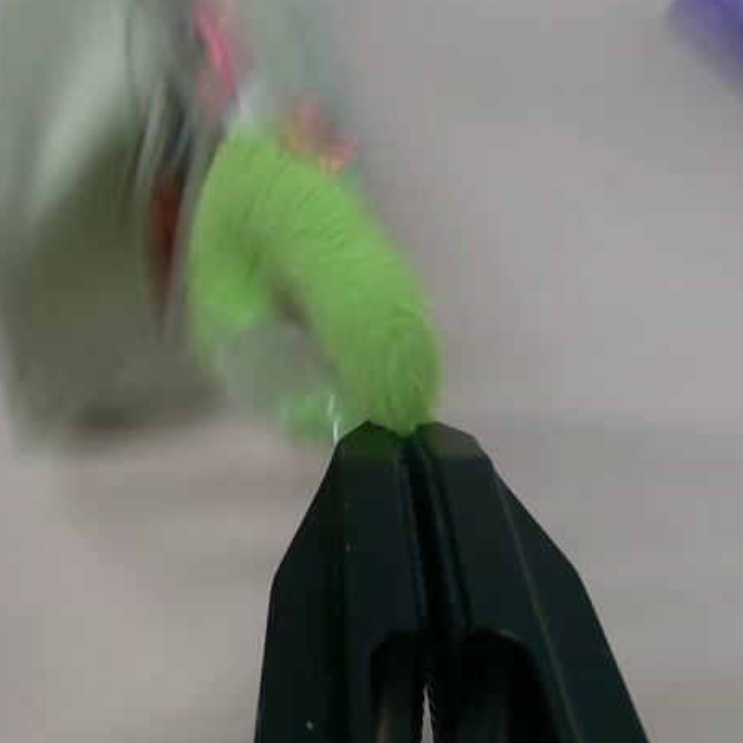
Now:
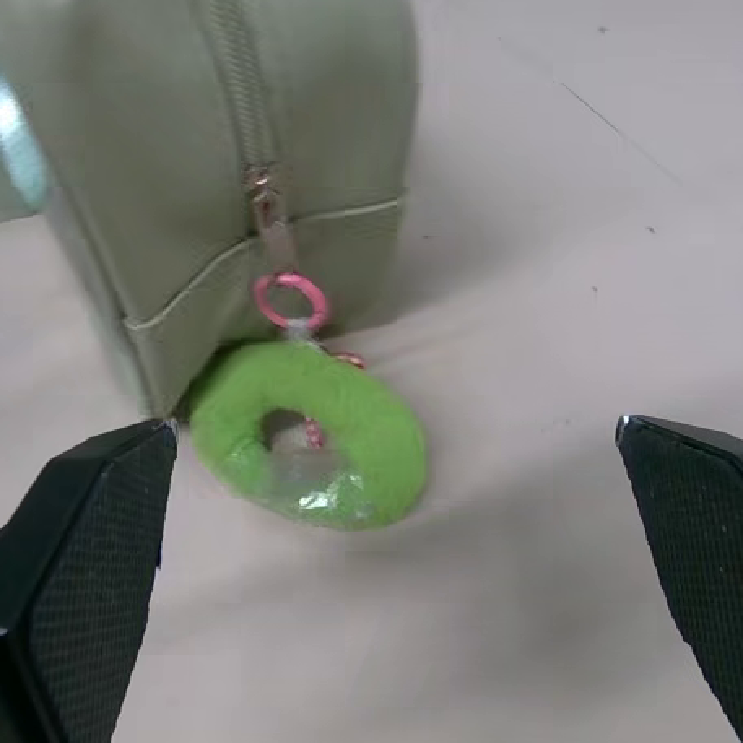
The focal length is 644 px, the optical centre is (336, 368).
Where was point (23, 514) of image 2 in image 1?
on the gripper
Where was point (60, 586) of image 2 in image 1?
on the gripper
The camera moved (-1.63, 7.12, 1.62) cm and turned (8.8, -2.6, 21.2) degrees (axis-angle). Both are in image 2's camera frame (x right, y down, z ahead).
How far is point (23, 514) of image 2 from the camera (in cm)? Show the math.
In image 1: it moves with the camera, so can't triangulate
Estimated depth ≈ 6.7 cm
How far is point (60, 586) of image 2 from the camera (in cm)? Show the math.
In image 1: it moves with the camera, so can't triangulate
Estimated depth ≈ 6.2 cm
